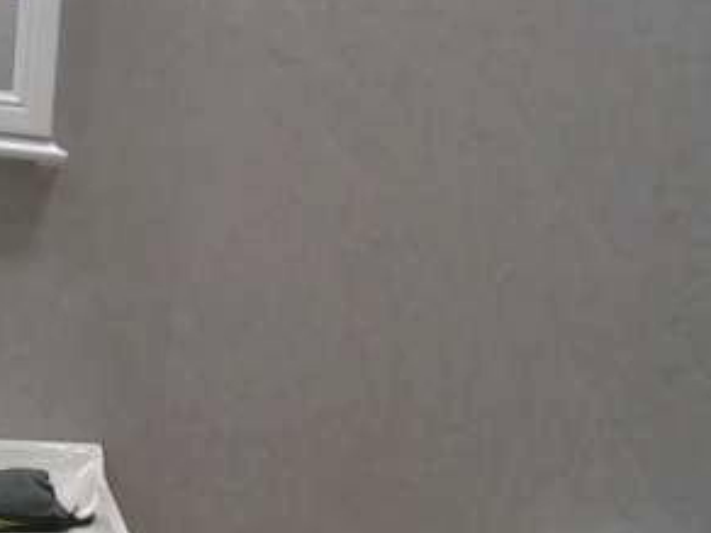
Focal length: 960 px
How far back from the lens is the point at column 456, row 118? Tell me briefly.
The z-distance from the camera to the point at column 456, row 118 is 1259 mm.
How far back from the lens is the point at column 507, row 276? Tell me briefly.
The z-distance from the camera to the point at column 507, row 276 is 1292 mm.
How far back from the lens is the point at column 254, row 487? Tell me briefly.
The z-distance from the camera to the point at column 254, row 487 is 1195 mm.
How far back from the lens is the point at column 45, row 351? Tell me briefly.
The z-distance from the camera to the point at column 45, row 351 is 1108 mm.
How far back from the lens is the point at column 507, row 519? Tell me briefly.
The z-distance from the camera to the point at column 507, row 519 is 1309 mm.
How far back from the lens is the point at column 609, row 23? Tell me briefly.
The z-distance from the camera to the point at column 609, row 23 is 1318 mm.
